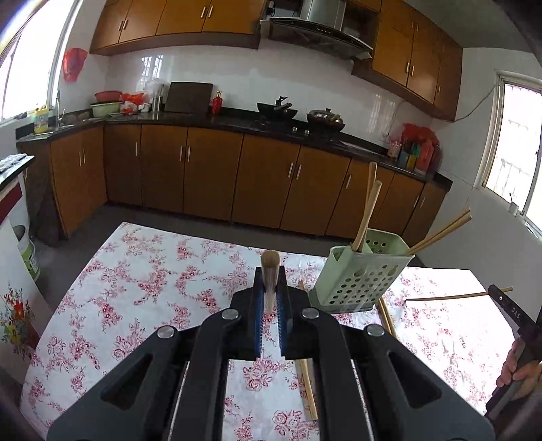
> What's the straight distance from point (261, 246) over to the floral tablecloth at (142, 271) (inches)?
46.7 in or so.
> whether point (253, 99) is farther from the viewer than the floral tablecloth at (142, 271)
Yes
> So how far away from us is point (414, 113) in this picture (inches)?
Point (414, 113) sits about 63.6 in away.
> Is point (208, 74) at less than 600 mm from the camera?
No
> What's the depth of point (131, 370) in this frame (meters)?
Roughly 0.040 m.
